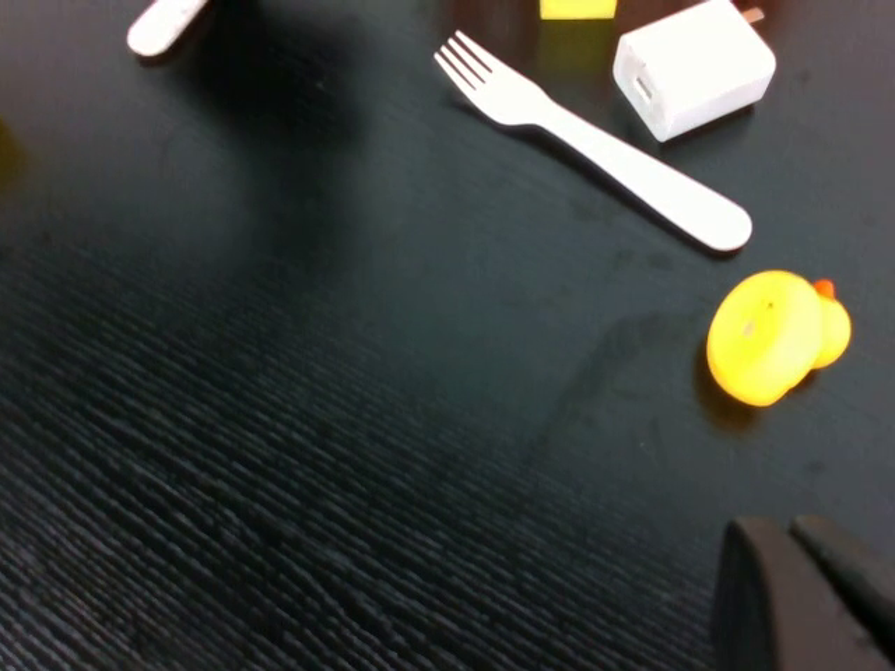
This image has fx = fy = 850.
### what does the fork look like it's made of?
it looks like white plastic.

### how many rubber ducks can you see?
there's one rubber duck.

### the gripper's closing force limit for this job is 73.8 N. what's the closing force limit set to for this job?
the closing force limit is 73.8 N.

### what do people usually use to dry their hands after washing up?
a towel

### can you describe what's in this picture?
a dark surface with a white fork, a yellow rubber duck, a white boxy object, part of something yellow at the top edge and the end of another white item at the top left, with a blurry dark gripper in the bottom right corner.

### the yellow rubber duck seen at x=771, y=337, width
approximately 0.040 m

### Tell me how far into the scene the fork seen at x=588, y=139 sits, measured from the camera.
approximately 0.372 m

